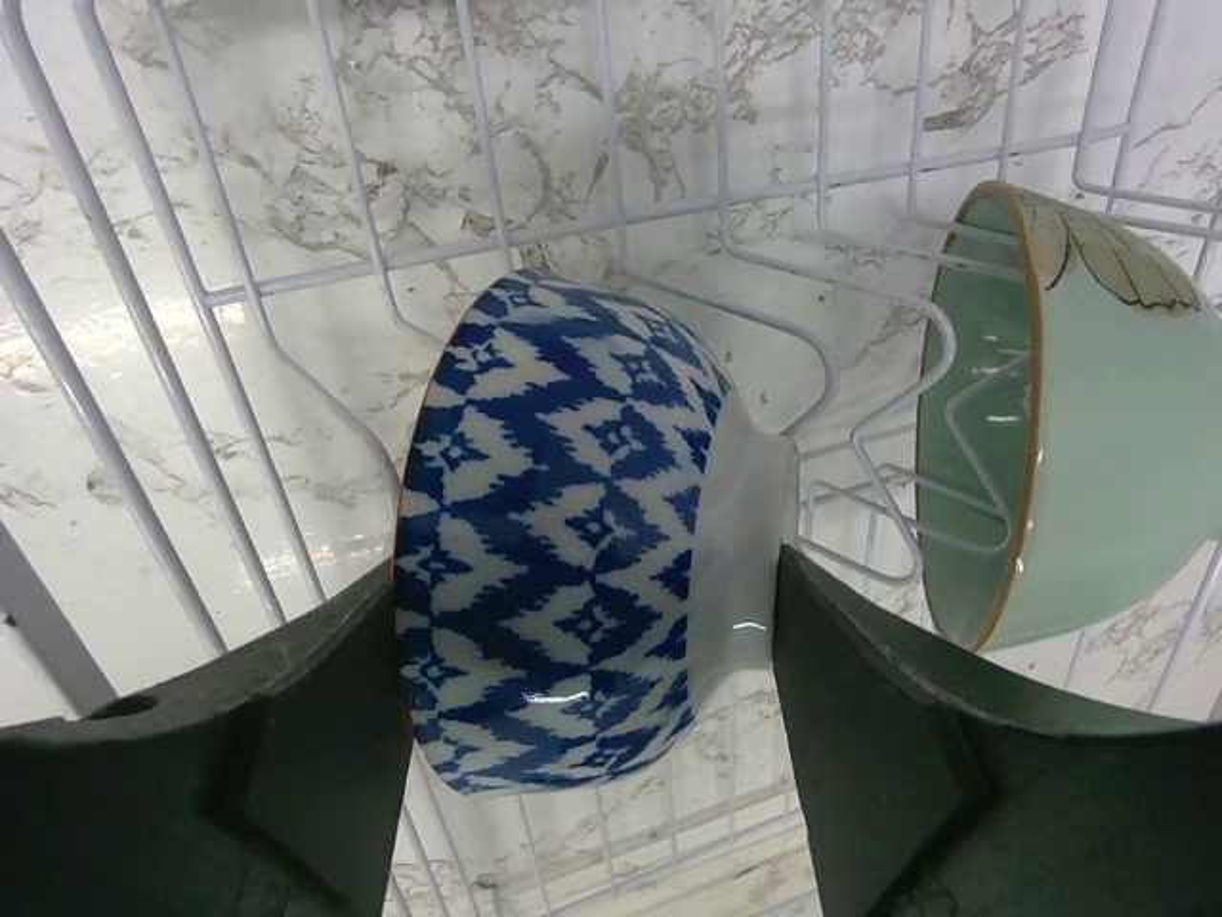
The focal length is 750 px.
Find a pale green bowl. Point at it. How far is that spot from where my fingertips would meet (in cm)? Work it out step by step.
Where the fingertips would meet: pixel (598, 564), depth ≈ 14.9 cm
Pale green bowl: pixel (1104, 467), depth ≈ 14.6 cm
Forward = object depth - fingertip depth = 14.6 - 14.9 = -0.3 cm
Right of the fingertips ≈ 10.0 cm
Down from the fingertips ≈ -1.9 cm
Distance = √(forward² + right² + down²) = √((-0.3)² + 10.0² + (-1.9)²) = 10.2 cm
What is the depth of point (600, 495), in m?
0.116
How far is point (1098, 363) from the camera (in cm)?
14.1
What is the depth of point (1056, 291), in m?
0.142
